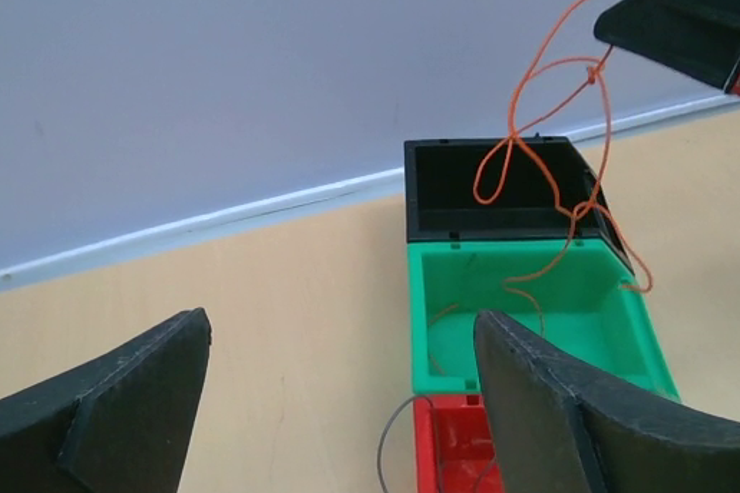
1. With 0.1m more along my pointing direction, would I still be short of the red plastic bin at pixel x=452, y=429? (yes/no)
no
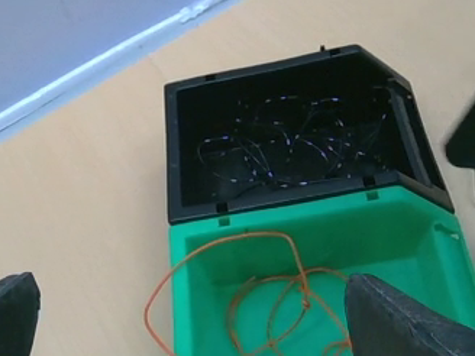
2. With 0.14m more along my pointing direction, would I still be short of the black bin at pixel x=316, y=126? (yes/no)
yes
